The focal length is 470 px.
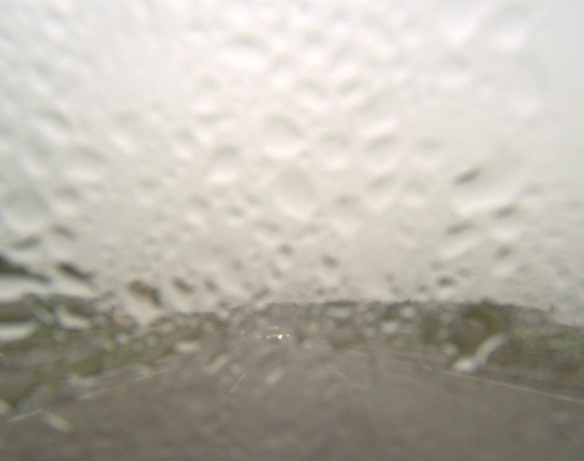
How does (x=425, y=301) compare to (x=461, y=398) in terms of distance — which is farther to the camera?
(x=461, y=398)

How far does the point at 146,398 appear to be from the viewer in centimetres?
1171

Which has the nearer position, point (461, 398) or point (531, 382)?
point (461, 398)

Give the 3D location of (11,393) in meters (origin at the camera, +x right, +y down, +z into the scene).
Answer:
(-8.85, 5.02, 13.57)

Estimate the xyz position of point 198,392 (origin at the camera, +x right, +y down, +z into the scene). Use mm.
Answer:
(-2751, 4666, 12811)

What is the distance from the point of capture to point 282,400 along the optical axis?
35.1 feet

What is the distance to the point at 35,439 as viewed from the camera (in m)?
7.08

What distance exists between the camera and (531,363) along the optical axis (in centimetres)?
1308

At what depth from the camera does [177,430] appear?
7.61 meters

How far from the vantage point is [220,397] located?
11.6 metres

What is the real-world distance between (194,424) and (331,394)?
4.78m

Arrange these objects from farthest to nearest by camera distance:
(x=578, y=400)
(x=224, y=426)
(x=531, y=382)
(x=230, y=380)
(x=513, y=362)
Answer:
1. (x=230, y=380)
2. (x=513, y=362)
3. (x=531, y=382)
4. (x=578, y=400)
5. (x=224, y=426)

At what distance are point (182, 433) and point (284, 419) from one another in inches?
79.4

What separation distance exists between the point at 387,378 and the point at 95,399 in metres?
9.12

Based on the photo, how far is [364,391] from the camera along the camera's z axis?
1203 cm

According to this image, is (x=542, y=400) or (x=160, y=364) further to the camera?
(x=160, y=364)

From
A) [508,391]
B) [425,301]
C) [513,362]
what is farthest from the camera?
[513,362]

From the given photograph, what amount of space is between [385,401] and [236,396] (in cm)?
398

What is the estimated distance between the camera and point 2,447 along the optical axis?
6545mm

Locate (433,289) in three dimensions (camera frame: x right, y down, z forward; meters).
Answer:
(0.92, 0.40, 3.10)

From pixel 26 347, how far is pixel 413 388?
3600 centimetres

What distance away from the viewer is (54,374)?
64.8 feet

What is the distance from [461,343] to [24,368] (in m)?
19.4
